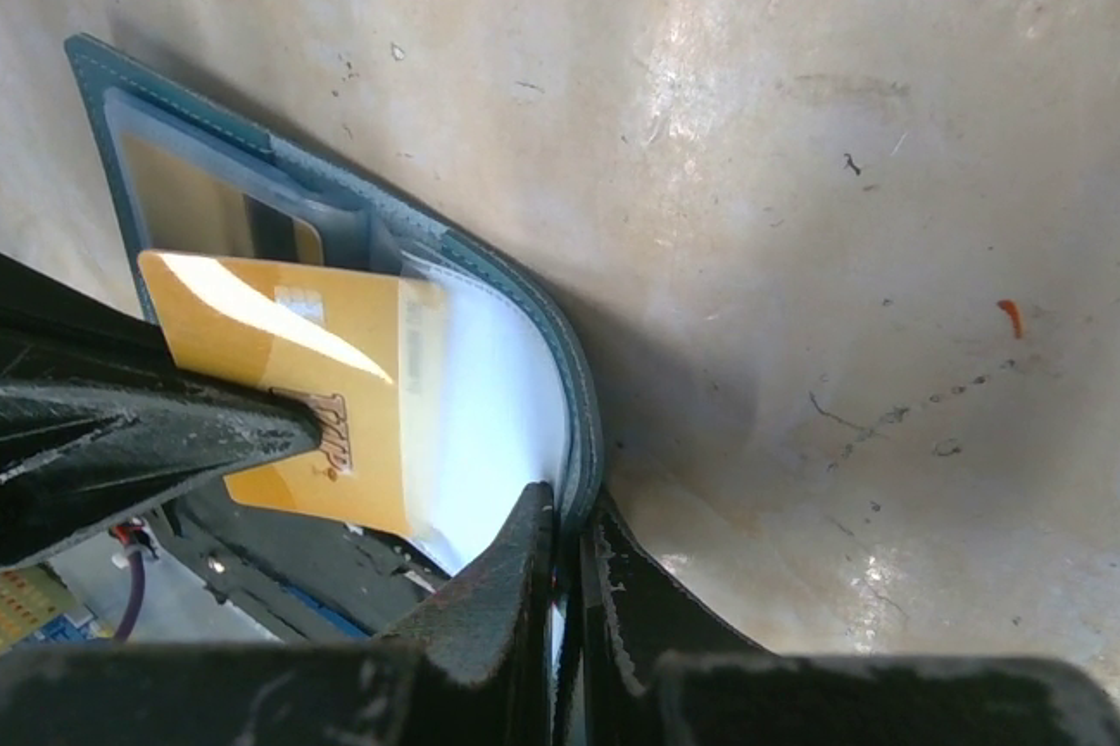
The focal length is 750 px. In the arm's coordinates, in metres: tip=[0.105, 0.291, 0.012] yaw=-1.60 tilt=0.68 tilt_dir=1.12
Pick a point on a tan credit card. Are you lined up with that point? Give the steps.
Tan credit card: pixel (325, 335)
Where the gripper would land if it went straight down: (580, 489)
Offset right in the image ≈ -0.047 m
Offset up in the image ≈ 0.029 m
Image right, in the arm's axes = (cos(yaw), sin(yaw)) = (cos(-1.60), sin(-1.60)) = (-0.029, -1.000)
Image up, in the arm's axes = (-sin(yaw), cos(yaw)) = (1.000, -0.029)
Move = offset right × image right + offset up × image up = -0.047 × (-0.029, -1.000) + 0.029 × (1.000, -0.029) = (0.030, 0.046) m
New position = tip + move = (0.105, 0.291) + (0.030, 0.046) = (0.135, 0.337) m
Length of the move = √(0.030² + 0.046²) = 0.055 m
Lined up (within 0.02 m)? 0.055 ≥ 0.02, so no
